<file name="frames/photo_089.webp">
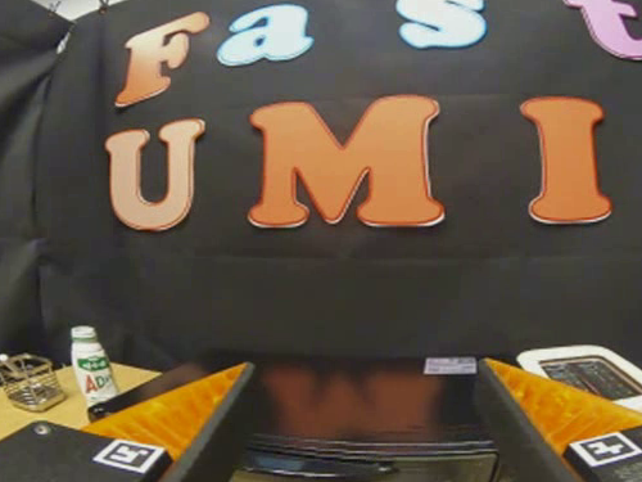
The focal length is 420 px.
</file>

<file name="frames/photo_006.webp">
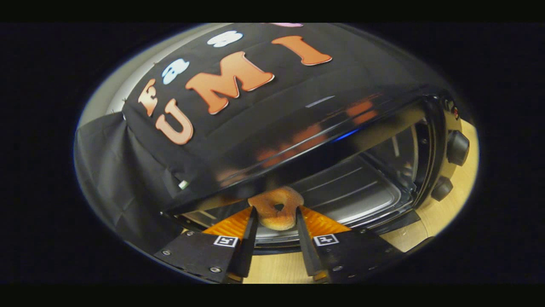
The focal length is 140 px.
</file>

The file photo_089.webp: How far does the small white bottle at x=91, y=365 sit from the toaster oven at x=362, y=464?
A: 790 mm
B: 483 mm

B

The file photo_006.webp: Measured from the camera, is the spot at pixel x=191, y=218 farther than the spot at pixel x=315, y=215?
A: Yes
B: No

A

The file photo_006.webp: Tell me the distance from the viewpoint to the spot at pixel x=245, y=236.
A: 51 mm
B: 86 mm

B

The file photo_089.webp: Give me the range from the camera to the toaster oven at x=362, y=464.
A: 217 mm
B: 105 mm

A

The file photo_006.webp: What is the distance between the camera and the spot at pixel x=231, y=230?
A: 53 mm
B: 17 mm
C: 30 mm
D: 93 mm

D

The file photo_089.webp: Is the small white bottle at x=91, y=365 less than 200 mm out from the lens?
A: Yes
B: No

B

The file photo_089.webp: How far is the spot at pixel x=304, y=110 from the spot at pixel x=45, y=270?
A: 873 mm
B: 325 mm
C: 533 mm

A

